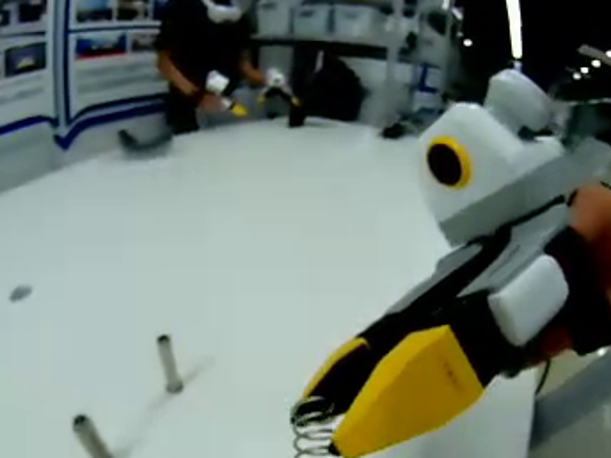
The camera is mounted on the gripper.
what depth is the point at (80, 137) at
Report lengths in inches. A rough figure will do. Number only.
78

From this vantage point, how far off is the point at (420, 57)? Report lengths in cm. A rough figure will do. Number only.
296

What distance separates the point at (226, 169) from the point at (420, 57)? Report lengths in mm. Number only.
2736

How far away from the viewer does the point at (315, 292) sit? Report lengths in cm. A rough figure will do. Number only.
45

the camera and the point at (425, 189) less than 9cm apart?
No

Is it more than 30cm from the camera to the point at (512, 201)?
No

